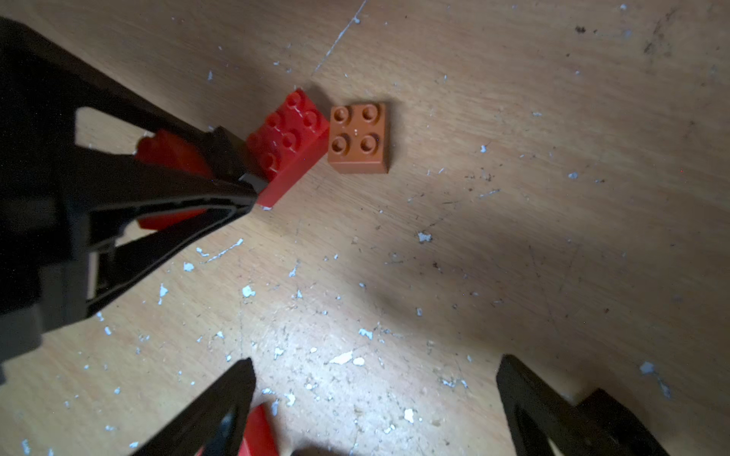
### I'm trying to aim at the red brick at column 290, row 138 — tell me the sideways and up/down shift. In mm, please.
Left 45 mm, up 65 mm

### What advance is still needed to bring the fingertips level with the red brick at column 290, row 138? In mm, please.
85 mm

